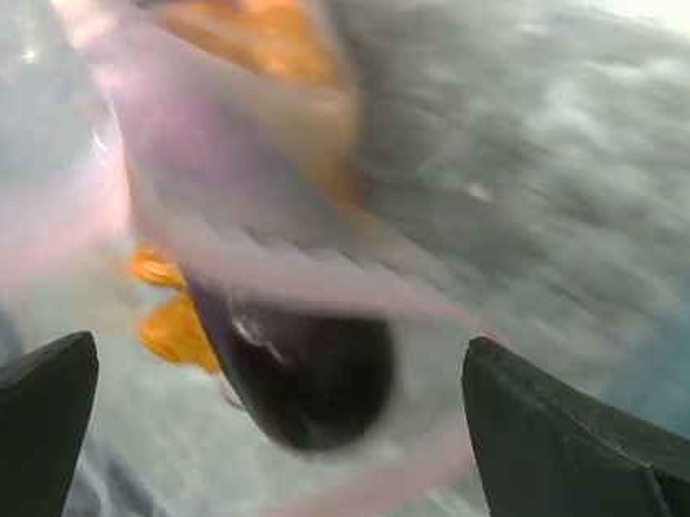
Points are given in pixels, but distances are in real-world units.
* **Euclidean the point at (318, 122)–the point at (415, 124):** 1.5 inches
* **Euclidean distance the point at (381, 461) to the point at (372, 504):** 0.8 inches
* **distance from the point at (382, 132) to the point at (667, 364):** 4.9 inches
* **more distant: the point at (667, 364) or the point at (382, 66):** the point at (382, 66)
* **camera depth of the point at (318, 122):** 8.7 inches
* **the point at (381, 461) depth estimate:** 10.6 inches
